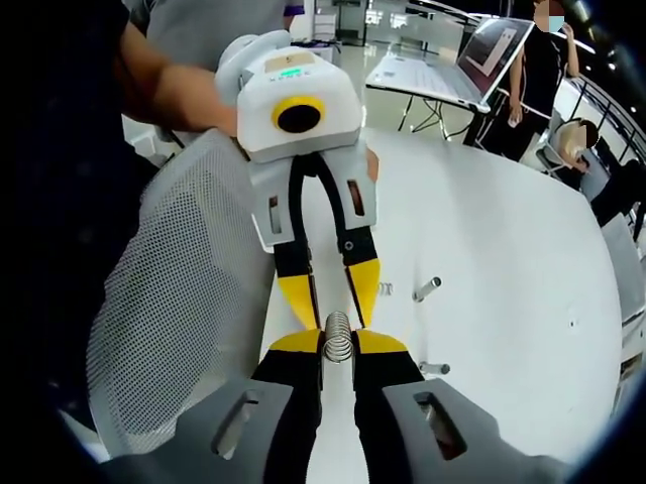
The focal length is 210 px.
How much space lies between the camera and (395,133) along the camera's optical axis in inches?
18.15

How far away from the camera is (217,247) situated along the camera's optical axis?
21.5cm

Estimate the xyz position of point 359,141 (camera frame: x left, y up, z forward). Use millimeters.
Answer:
(-20, 69, 139)

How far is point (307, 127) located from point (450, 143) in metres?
0.516

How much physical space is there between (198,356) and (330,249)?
0.219m

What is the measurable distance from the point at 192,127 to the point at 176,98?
0.154 feet

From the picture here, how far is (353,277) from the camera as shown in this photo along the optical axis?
13.7 cm

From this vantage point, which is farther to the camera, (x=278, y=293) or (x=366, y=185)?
(x=278, y=293)

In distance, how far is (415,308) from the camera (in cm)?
24.9

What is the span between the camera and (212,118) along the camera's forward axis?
0.186 metres

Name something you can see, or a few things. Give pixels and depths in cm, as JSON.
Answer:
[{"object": "spring", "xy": [338, 338], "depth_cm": 10.7}]

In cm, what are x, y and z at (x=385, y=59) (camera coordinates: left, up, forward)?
(-15.6, 52.1, 44.3)

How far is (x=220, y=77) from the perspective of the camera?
0.274 ft

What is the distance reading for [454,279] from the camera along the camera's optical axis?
0.268 metres

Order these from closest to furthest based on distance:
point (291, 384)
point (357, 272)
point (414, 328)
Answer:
point (291, 384), point (357, 272), point (414, 328)

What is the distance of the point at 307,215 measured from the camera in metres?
0.327

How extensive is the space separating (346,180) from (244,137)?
2.81 inches

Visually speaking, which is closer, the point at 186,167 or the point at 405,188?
the point at 186,167
